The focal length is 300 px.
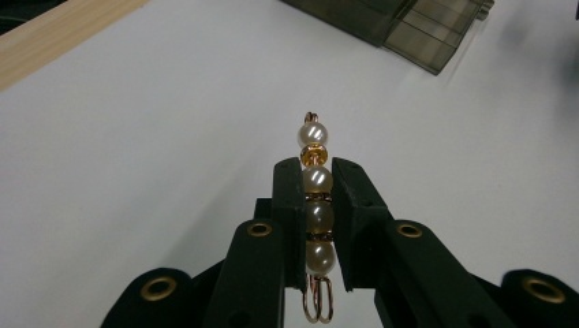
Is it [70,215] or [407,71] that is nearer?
[70,215]

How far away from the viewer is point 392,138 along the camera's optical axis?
9.73 inches

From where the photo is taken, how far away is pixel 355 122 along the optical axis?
25.2cm

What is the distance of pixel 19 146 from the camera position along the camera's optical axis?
0.710 ft

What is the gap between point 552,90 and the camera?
0.951 ft

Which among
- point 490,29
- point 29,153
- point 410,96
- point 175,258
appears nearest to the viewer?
point 175,258

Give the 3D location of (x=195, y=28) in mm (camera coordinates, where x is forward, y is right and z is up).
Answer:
(292, -93, 135)

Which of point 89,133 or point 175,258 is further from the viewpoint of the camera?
point 89,133

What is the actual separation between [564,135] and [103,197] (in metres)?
0.383

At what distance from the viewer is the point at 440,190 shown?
0.228 meters

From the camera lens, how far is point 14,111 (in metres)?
0.231

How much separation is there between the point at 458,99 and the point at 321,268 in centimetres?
25.3

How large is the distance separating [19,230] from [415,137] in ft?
0.963

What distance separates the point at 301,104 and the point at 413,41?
0.148m

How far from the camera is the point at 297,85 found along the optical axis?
10.47 inches

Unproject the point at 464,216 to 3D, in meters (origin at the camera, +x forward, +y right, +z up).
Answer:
(0.219, 0.130, -0.039)

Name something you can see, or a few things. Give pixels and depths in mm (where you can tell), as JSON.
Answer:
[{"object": "pearl bead string", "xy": [316, 205]}, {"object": "white bench", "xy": [171, 137], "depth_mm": 230}]

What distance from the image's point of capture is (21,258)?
181 mm
